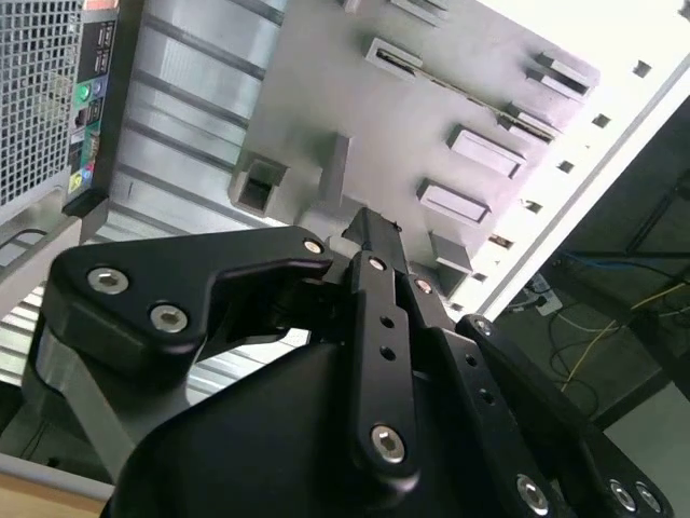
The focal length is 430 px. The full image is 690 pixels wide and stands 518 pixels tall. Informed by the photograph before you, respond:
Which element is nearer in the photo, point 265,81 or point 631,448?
point 265,81

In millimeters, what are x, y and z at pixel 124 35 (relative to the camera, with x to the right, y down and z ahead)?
(-147, -148, 283)

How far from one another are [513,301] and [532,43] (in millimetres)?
1224

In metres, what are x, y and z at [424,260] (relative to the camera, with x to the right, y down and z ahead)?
(0.072, 0.004, 0.382)

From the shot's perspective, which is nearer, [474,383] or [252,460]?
[252,460]

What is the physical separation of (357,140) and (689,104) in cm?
115.5

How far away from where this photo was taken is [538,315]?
1.43 metres

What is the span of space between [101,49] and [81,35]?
2.8 cm

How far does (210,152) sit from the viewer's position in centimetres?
34.3

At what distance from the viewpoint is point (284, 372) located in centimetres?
7.8

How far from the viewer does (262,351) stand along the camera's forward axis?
1.496ft

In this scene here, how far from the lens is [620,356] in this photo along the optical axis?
151.6 centimetres

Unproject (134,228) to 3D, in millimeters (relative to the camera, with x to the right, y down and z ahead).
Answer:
(-188, -25, 382)

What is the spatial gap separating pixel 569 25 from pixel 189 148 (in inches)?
11.44

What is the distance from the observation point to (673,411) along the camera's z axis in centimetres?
150.1

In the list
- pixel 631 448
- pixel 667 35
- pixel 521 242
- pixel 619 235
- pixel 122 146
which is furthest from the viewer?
pixel 631 448

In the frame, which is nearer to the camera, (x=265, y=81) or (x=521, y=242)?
(x=265, y=81)

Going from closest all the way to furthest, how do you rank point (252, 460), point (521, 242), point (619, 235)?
1. point (252, 460)
2. point (521, 242)
3. point (619, 235)

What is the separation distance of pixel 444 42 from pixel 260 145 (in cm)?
15.2

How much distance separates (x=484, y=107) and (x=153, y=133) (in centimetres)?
25.4

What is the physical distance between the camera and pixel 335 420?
0.07 meters

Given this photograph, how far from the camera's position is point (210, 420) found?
0.06m

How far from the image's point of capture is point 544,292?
1.36 m
